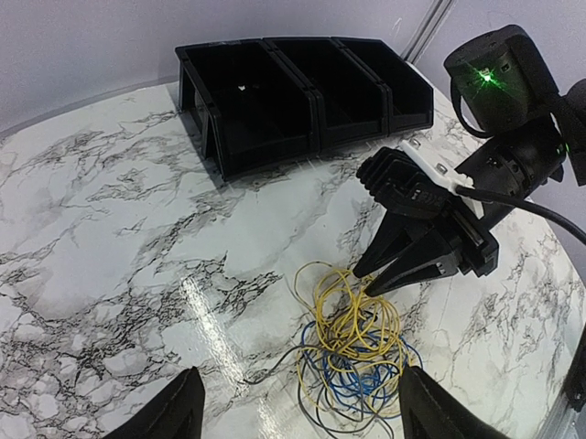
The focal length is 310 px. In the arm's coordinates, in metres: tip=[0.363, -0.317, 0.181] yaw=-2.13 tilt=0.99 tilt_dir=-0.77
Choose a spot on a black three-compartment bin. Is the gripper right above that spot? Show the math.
Black three-compartment bin: at (269, 101)
Spot straight below the gripper: (243, 388)
Error right in the picture ≈ 0.007 m
Error up in the picture ≈ 0.347 m
Picture right, in the arm's axes = (cos(yaw), sin(yaw)) = (cos(-2.13), sin(-2.13)) = (-0.531, -0.848)
Picture up, in the arm's axes = (-sin(yaw), cos(yaw)) = (0.848, -0.531)
Move = error right × picture right + error up × picture up = 0.007 × (-0.531, -0.848) + 0.347 × (0.848, -0.531) = (0.291, -0.190) m
Target = tip + move = (0.363, -0.317) + (0.291, -0.190) = (0.654, -0.507) m
Distance to move = √(0.291² + (-0.190)²) = 0.348 m
Lined up (within 0.02 m)? 0.348 ≥ 0.02, so no
